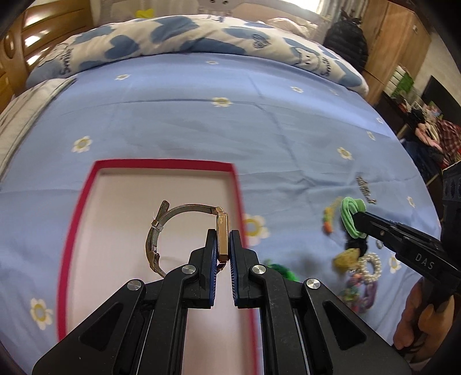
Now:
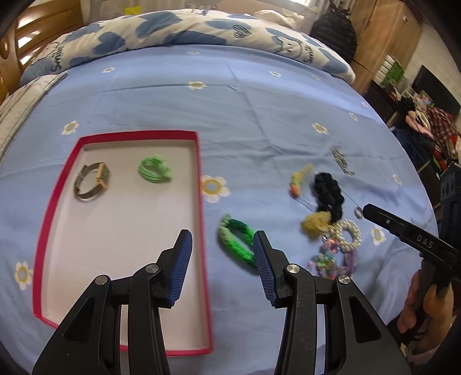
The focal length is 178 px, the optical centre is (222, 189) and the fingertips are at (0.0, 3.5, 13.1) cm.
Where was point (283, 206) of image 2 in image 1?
[318, 244]
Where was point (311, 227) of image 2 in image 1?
[341, 264]
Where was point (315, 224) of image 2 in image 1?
[346, 262]
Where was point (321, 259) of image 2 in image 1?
[348, 293]
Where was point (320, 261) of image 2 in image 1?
[347, 296]
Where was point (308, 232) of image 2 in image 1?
[338, 269]
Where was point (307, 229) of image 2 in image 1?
[337, 265]
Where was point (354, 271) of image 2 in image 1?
[375, 301]
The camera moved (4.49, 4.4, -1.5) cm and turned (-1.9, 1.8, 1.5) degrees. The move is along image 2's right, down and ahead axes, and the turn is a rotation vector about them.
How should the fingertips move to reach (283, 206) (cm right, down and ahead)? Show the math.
Same point in image 1: (318, 244)
Lens distortion: too large to triangulate
Depth ≈ 24.5 cm
Right of the camera ≈ 8.8 cm
Down from the camera ≈ 2.3 cm
From the fingertips = (right, down, depth) − fingertips = (8.8, 2.3, 24.5) − (0.0, 3.5, 13.1) = (8.8, -1.2, 11.4) cm
If I closed now, would that point be between the fingertips? no
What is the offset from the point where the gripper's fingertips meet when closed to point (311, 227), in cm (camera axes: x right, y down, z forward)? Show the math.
Same point in image 1: (341, 264)
Lens distortion: too large to triangulate
Depth ≈ 21.8 cm
Right of the camera ≈ 12.2 cm
Down from the camera ≈ 5.1 cm
From the fingertips = (right, down, depth) − fingertips = (12.2, 5.1, 21.8) − (0.0, 3.5, 13.1) = (12.2, 1.6, 8.7) cm
If I closed now, would that point be between the fingertips? no
